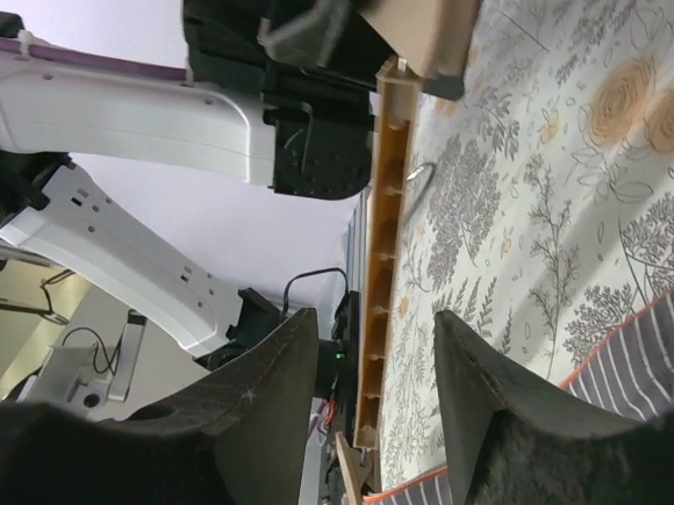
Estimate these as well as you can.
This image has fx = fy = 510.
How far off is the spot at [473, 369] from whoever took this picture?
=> The depth is 0.091 metres.
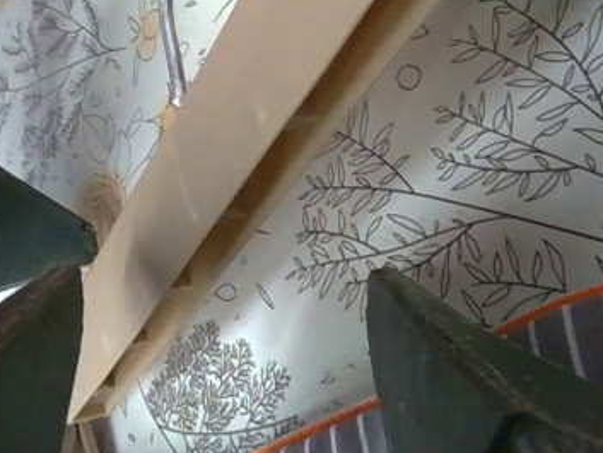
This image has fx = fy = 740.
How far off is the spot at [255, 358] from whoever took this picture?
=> The depth is 0.188 metres.
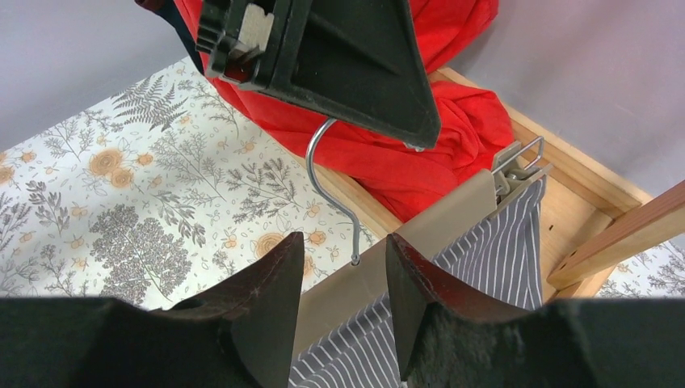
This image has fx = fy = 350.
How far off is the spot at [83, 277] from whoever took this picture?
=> The depth is 0.411 metres.
